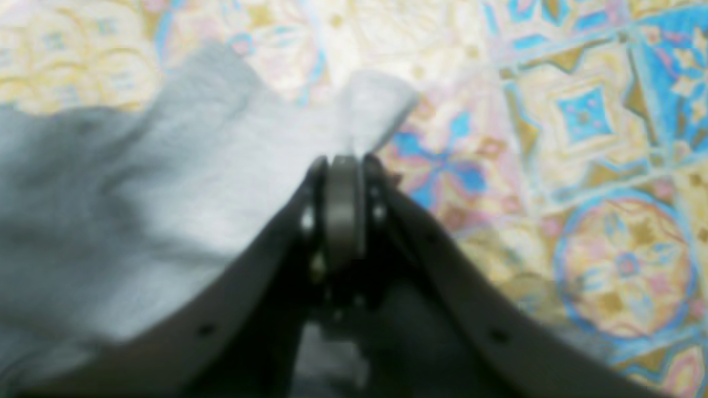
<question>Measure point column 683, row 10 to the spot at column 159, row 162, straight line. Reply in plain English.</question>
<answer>That's roughly 32.0 centimeters.</answer>
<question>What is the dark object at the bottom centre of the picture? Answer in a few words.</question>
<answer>Black gripper fingers</answer>
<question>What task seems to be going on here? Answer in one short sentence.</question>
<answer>A gripper seems to be handling a piece of grey fabric.</answer>
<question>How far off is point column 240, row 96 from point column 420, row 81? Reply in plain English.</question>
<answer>About 9.7 centimeters.</answer>
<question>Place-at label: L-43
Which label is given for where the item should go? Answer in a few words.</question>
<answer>L-43</answer>
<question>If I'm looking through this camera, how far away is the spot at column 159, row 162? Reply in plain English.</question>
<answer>The camera is 18.3 centimeters from the spot at column 159, row 162.</answer>
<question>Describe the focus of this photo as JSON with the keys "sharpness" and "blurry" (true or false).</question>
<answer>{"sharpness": "low", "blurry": true}</answer>
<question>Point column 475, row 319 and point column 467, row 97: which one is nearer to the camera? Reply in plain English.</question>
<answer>Point column 475, row 319 is nearer the lens.</answer>
